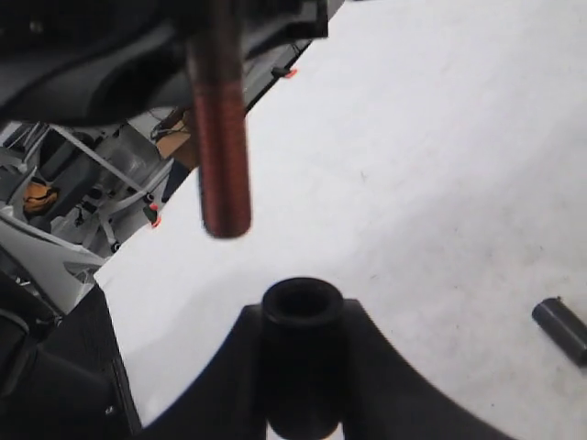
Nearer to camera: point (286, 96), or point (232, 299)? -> point (232, 299)
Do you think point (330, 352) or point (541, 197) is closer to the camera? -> point (330, 352)
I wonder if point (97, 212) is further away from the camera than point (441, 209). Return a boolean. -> true
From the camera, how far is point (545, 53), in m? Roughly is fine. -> 0.38 m
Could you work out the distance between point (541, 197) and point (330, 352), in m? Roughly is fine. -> 0.26 m
